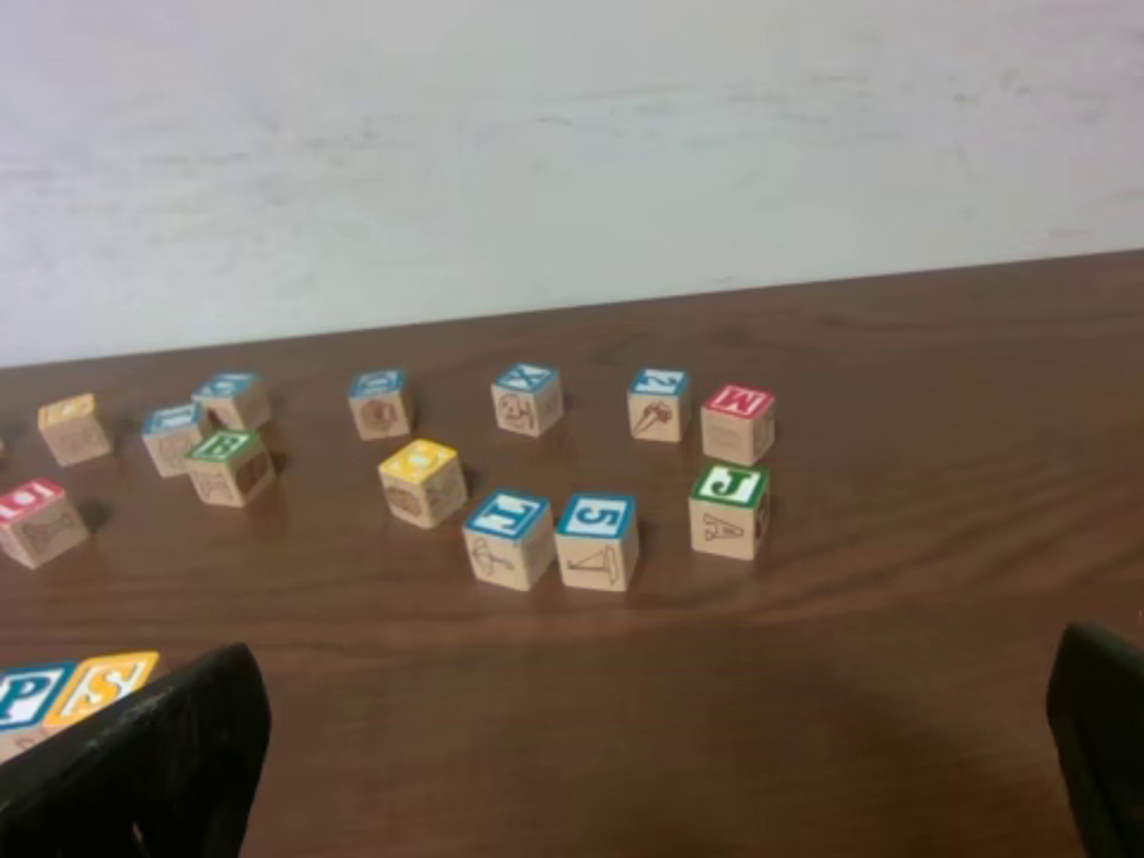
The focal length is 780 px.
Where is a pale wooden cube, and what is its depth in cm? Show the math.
Location: (423, 480)
Opposite edges: (409, 443), (438, 521)
Size in pixels = √((438 − 409)² + (521 − 443)²) = 83 px
True size ≈ 4.4 cm
Distance = focal length × true size / size in pixels = 780 × 4.4 / 83 = 41.3 cm
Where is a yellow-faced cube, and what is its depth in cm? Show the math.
Location: (72, 432)
Opposite edges: (64, 402), (82, 461)
Size in pixels = √((82 − 64)² + (461 − 402)²) = 62 px
True size ≈ 3.8 cm
Distance = focal length × true size / size in pixels = 780 × 3.8 / 62 = 47.8 cm
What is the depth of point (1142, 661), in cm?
8.0
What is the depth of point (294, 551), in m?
0.386
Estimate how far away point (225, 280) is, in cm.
59.1
